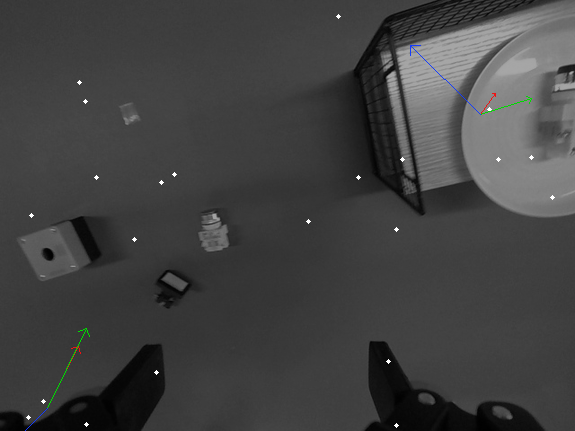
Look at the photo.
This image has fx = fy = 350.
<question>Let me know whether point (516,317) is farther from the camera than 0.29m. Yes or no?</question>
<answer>Yes</answer>
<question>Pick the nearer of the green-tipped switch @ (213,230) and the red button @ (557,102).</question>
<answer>The red button is in front.</answer>
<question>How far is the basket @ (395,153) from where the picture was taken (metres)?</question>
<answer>It's about 0.361m away.</answer>
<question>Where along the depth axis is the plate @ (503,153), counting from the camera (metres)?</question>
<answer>It's 0.355m away.</answer>
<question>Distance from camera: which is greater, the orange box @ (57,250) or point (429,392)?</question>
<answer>The orange box @ (57,250).</answer>
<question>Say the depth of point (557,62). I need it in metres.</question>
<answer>Close to 0.329m.</answer>
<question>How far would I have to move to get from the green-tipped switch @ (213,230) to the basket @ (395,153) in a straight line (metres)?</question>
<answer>About 0.309m, straight-line.</answer>
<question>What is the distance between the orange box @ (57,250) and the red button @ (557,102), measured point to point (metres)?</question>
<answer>It comes to 0.669m.</answer>
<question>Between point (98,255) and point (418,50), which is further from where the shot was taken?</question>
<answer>That's point (98,255).</answer>
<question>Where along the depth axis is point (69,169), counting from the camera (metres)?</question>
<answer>I'd estimate 0.564m.</answer>
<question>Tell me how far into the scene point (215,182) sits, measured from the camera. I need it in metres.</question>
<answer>0.552m from the camera.</answer>
